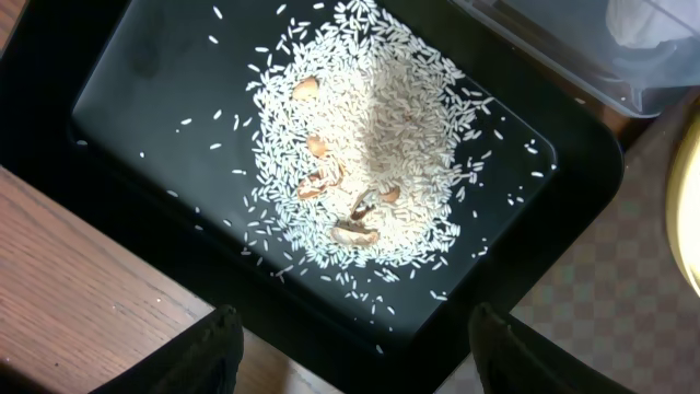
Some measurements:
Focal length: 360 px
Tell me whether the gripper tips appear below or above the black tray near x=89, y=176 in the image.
below
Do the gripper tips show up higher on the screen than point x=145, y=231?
no
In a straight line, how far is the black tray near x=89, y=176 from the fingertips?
7.4 in
